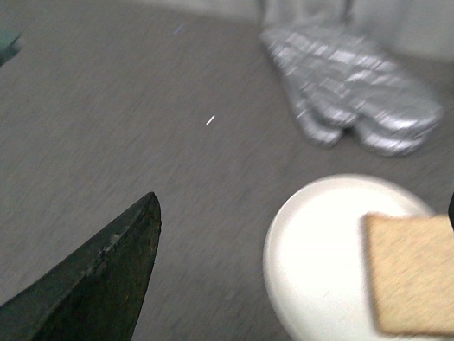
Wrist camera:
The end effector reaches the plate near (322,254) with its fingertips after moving 4.3 cm right, 20.4 cm down and 16.0 cm forward.
